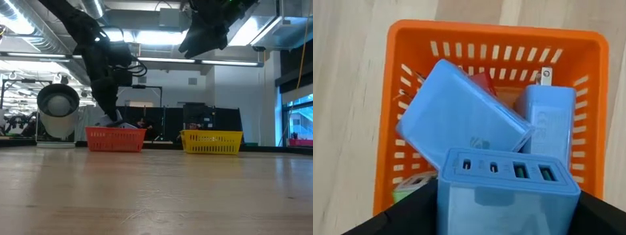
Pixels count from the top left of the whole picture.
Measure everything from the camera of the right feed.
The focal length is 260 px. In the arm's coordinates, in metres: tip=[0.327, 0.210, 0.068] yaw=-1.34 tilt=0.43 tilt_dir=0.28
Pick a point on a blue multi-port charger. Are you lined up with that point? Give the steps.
Blue multi-port charger: pixel (502, 208)
Going straight down, the gripper lands at: (496, 191)
Gap right in the image ≈ 0.001 m
Gap up in the image ≈ -0.002 m
Image right, in the arm's axes = (cos(yaw), sin(yaw)) = (cos(-1.34), sin(-1.34)) = (0.229, -0.973)
Image up, in the arm's axes = (-sin(yaw), cos(yaw)) = (0.973, 0.229)
Move = gap right × image right + gap up × image up = 0.001 × (0.229, -0.973) + (-0.002) × (0.973, 0.229) = (-0.002, -0.001) m
Goal = tip + move = (0.327, 0.210) + (-0.002, -0.001) = (0.325, 0.209) m
Distance to move = √((-0.002)² + (-0.001)²) = 0.002 m
Lined up (within 0.02 m)? 0.002 < 0.02, so yes
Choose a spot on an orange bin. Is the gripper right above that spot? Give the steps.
Orange bin: pixel (590, 96)
Going straight down, the gripper lands at: (496, 191)
Gap right in the image ≈ 0.053 m
Gap up in the image ≈ 0.048 m
Image right, in the arm's axes = (cos(yaw), sin(yaw)) = (cos(-1.34), sin(-1.34)) = (0.229, -0.973)
Image up, in the arm's axes = (-sin(yaw), cos(yaw)) = (0.973, 0.229)
Move = gap right × image right + gap up × image up = 0.053 × (0.229, -0.973) + 0.048 × (0.973, 0.229) = (0.059, -0.041) m
Goal = tip + move = (0.327, 0.210) + (0.059, -0.041) = (0.386, 0.169) m
Distance to move = √(0.059² + (-0.041)²) = 0.072 m
Lined up (within 0.02 m)? 0.072 ≥ 0.02, so no
